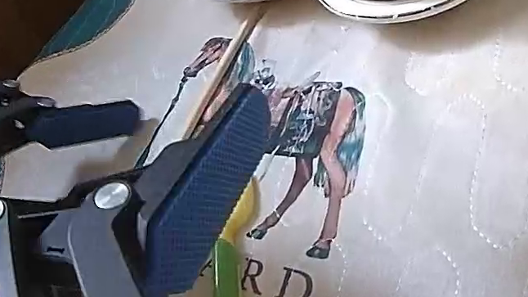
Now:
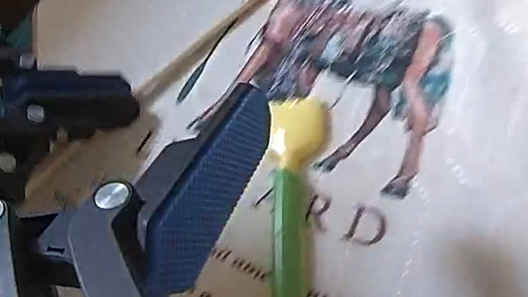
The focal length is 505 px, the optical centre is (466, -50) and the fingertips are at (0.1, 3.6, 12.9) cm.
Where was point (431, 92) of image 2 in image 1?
[346, 159]
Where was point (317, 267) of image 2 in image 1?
out of view
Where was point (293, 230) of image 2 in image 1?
[232, 294]
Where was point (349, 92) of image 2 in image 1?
[274, 165]
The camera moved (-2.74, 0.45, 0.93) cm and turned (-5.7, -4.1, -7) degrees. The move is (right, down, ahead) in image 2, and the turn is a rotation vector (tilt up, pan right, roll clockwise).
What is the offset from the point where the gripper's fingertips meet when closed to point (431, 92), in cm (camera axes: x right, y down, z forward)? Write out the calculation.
Same point in image 1: (346, 159)
Lens distortion: too large to triangulate
Estimated depth ≈ 17.1 cm
Right of the camera ≈ -1.2 cm
Down from the camera ≈ 5.0 cm
From the fingertips = (right, down, depth) − fingertips = (-1.2, 5.0, 17.1) − (0.1, 3.6, 12.9) = (-1.3, 1.4, 4.2) cm
If I closed now, would that point be between the fingertips? no
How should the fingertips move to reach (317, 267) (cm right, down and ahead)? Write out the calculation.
Same point in image 1: out of view, so can't triangulate
Estimated depth ≈ 12.3 cm
Right of the camera ≈ -4.4 cm
Down from the camera ≈ 9.4 cm
From the fingertips = (right, down, depth) − fingertips = (-4.4, 9.4, 12.3) − (0.1, 3.6, 12.9) = (-4.5, 5.8, -0.6) cm
If I closed now, would that point be between the fingertips? no
